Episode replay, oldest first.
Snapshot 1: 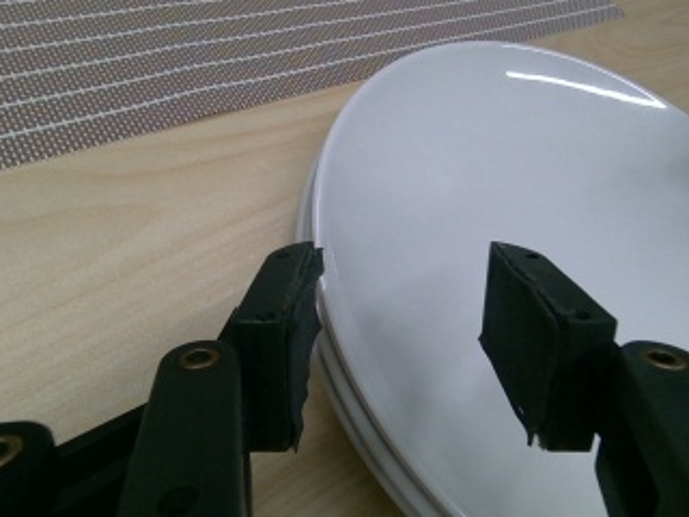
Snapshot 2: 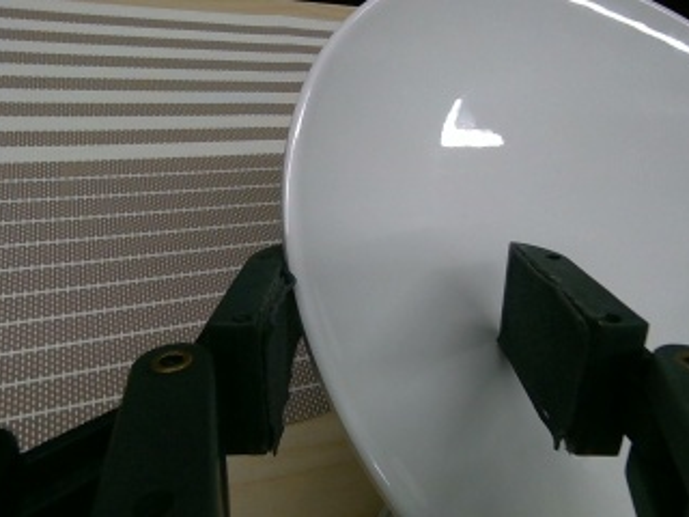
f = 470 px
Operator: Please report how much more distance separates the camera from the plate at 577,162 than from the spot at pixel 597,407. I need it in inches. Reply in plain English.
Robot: It's 3.0 in deeper.
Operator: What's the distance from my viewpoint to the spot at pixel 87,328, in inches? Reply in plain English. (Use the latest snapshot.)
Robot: Around 7.6 in.
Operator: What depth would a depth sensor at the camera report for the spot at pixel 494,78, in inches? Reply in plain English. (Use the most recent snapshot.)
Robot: 5.8 in.
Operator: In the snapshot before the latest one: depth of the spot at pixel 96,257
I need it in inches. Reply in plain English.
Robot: Close to 5.5 in.
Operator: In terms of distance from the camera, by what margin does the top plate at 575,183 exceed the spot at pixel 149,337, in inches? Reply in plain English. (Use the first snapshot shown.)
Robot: The top plate at 575,183 is 2.4 in farther back.
